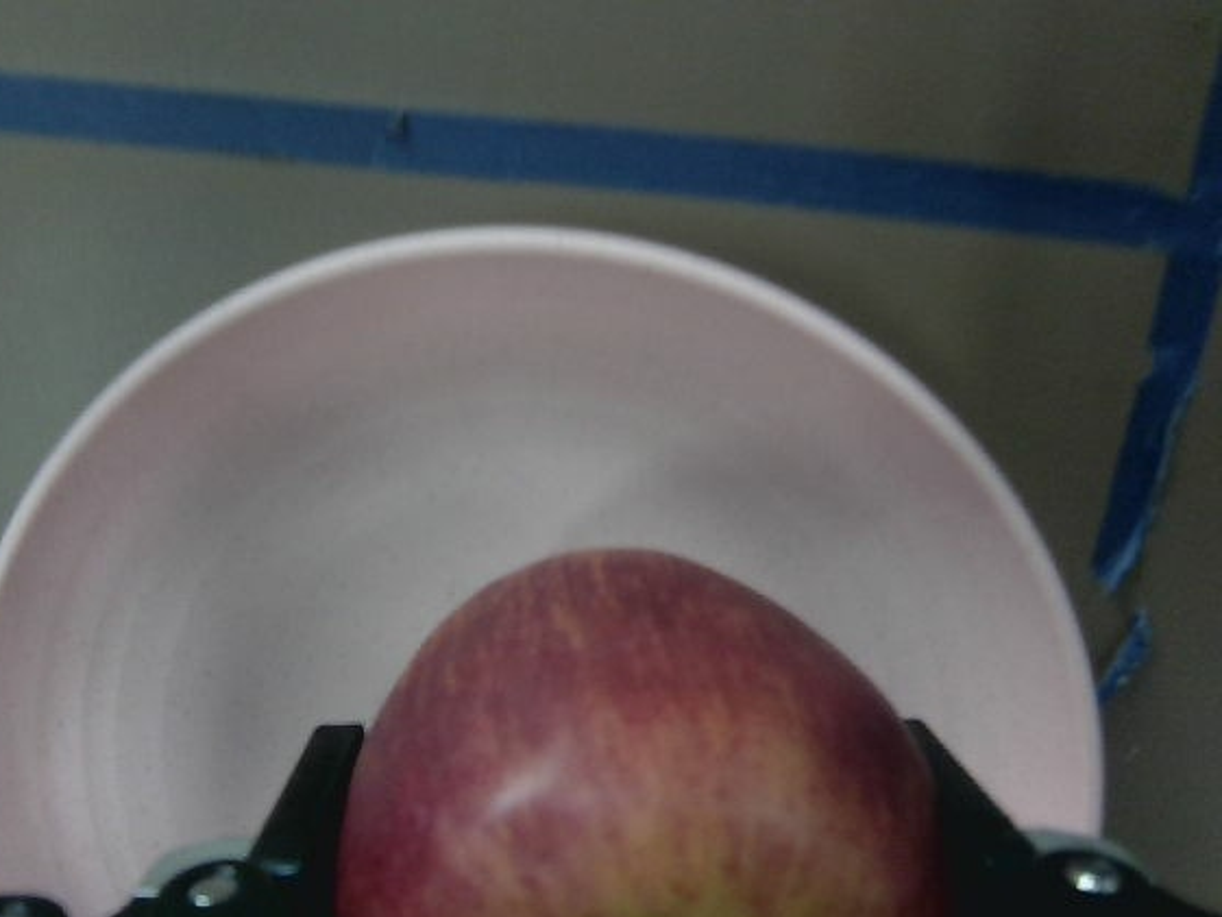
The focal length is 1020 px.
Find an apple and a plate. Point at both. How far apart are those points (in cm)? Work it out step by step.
Apple: pixel (643, 817), depth ≈ 9.7 cm
Plate: pixel (406, 419), depth ≈ 17.8 cm
Offset across the image ≈ 5.7 cm
Depth offset = 17.8 − 9.7 = 8.1 cm
Distance = √(offset across the image² + depth offset²) = √(5.7² + 8.1²) = 9.9 cm
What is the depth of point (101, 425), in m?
0.162
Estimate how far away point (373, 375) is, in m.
0.172
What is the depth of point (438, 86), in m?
0.174
